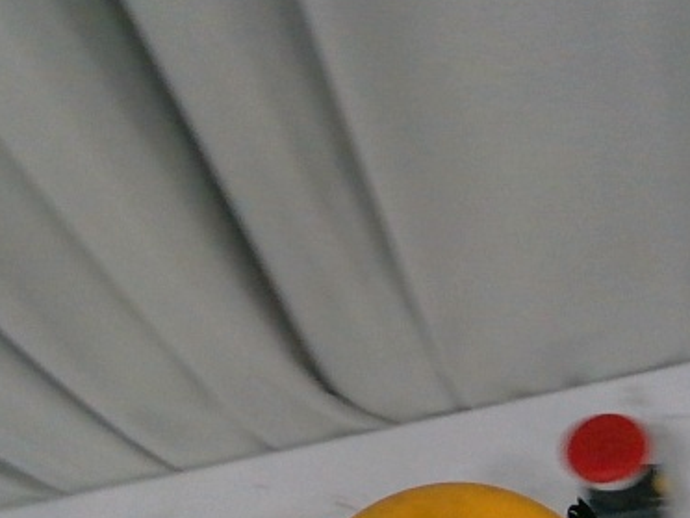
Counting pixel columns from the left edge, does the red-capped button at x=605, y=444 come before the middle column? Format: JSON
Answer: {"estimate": "no"}
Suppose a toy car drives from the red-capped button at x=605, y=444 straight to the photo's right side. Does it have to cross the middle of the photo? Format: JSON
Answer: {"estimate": "no"}
